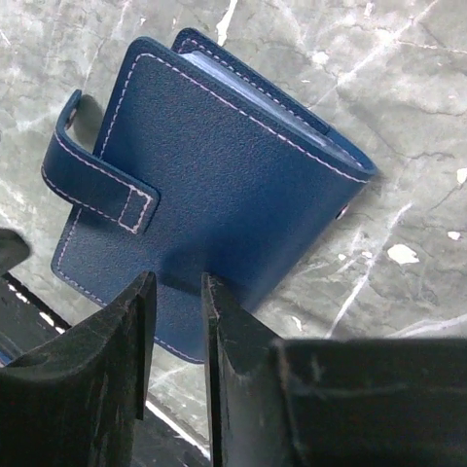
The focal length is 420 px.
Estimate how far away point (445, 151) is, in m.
0.116
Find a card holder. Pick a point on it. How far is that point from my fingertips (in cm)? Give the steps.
Where the fingertips would meet: at (179, 284), depth ~ 14.9 cm
Card holder: at (217, 179), depth ~ 12.8 cm
Forward = object depth - fingertip depth = 12.8 - 14.9 = -2.1 cm
Right of the fingertips ~ 1.2 cm
Down from the fingertips ~ -3.4 cm
Total distance = sqrt(forward**2 + right**2 + down**2) = sqrt((-2.1)**2 + 1.2**2 + (-3.4)**2) = 4.2 cm
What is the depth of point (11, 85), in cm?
19.6
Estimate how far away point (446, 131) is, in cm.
11.5
